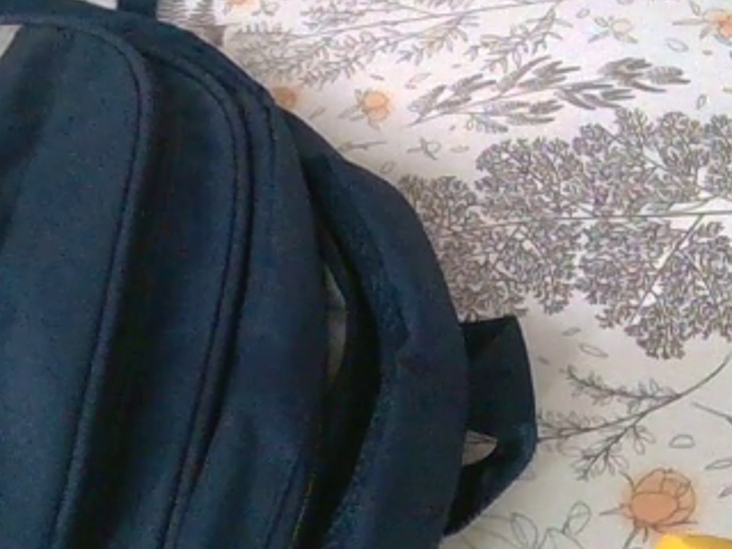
Give the 3D distance separating pixel (328, 424) and pixel (104, 330). (Unit: inches) 2.5 inches
Which would the camera see as farther away: pixel (10, 53) or pixel (328, 424)? pixel (10, 53)
Which of pixel (671, 234) and pixel (104, 330) is the camera farther from? pixel (671, 234)
